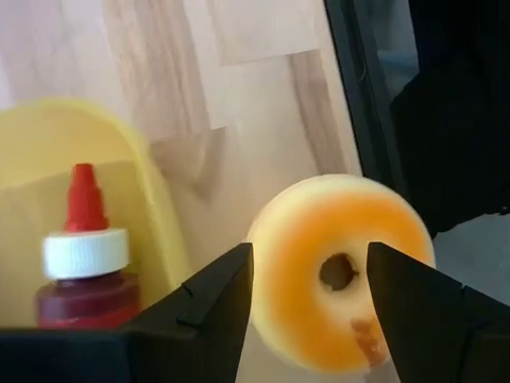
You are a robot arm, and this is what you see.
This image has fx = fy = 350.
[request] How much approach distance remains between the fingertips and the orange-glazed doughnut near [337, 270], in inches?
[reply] 0.9 in
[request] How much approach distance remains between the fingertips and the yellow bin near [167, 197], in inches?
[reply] 1.7 in
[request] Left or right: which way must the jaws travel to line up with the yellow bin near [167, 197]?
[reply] left
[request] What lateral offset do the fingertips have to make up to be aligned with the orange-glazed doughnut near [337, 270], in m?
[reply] right 0.012 m
